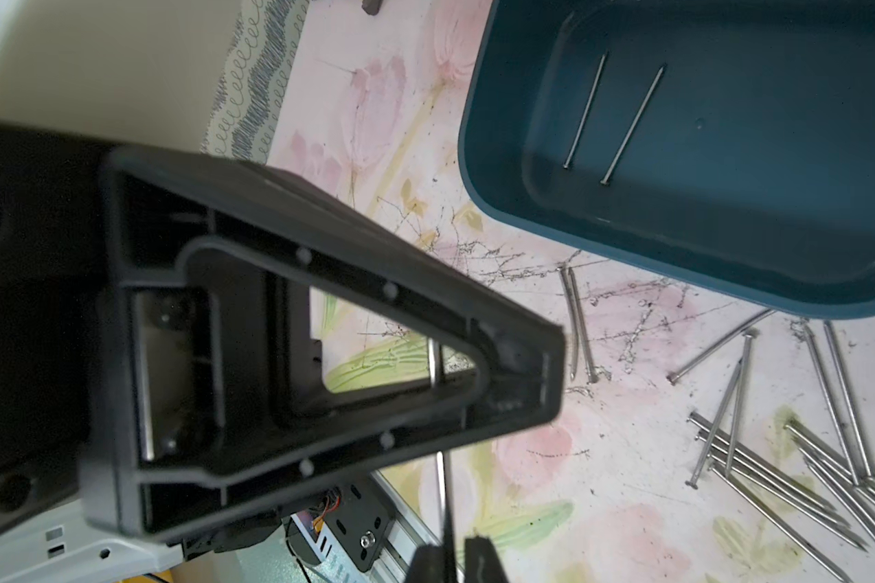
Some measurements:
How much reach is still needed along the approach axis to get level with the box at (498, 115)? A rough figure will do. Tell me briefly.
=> The box at (498, 115): 0.27 meters.
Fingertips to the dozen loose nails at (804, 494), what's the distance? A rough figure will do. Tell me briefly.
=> Close to 0.24 meters.
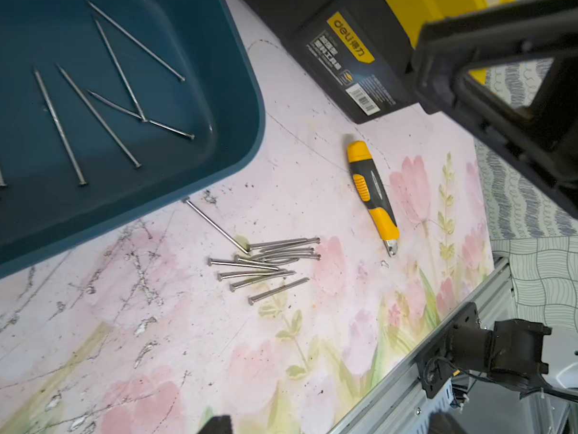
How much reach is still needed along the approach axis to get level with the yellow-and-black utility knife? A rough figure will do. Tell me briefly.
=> The yellow-and-black utility knife: 0.33 meters.
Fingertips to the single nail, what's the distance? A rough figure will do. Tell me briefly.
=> Close to 0.23 meters.
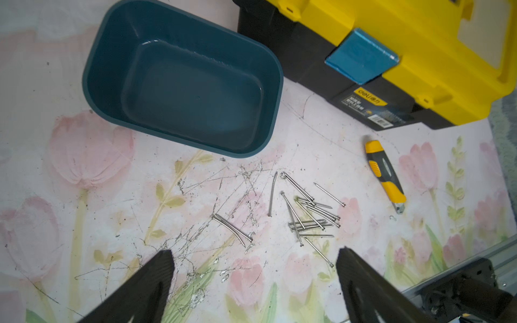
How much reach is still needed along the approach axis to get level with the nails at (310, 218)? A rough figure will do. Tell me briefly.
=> The nails at (310, 218): 0.19 meters.
